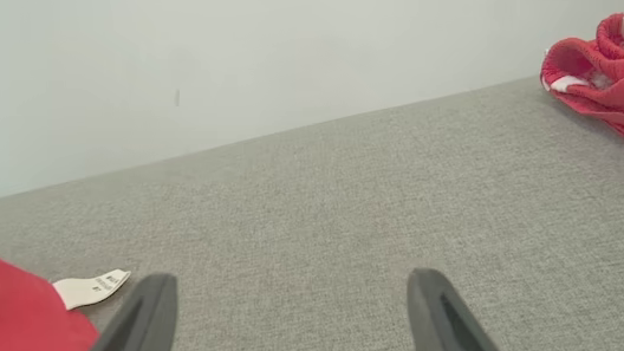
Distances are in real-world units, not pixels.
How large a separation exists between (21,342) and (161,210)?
141 mm

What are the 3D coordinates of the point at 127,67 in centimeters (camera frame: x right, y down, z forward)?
(-17.7, -10.1, 57.4)

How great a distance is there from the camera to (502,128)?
0.342 m

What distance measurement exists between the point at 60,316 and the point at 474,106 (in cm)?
28.5

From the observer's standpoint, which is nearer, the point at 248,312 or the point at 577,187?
the point at 248,312

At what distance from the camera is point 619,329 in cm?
18.6

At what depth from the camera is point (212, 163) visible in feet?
1.294

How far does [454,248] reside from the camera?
0.241m

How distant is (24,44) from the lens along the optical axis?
0.563 metres

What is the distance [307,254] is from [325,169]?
3.60 inches

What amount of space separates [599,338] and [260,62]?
447 mm

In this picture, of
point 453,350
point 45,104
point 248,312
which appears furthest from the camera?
point 45,104

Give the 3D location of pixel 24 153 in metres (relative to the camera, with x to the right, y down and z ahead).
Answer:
(-0.296, -0.023, 0.602)

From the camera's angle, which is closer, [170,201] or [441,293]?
[441,293]

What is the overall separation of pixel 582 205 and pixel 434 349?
0.191 metres

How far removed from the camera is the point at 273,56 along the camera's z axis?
57.5 cm

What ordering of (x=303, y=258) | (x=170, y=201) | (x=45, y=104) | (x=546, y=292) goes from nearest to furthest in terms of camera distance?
(x=546, y=292) < (x=303, y=258) < (x=170, y=201) < (x=45, y=104)

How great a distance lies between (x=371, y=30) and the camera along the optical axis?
22.34 inches

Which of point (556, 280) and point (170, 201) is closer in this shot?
point (556, 280)

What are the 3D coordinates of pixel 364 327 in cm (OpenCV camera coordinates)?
(2.0, 5.6, 20.8)

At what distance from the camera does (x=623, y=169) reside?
27.1 cm

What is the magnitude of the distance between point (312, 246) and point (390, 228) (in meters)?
0.037

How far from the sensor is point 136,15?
55.8 centimetres
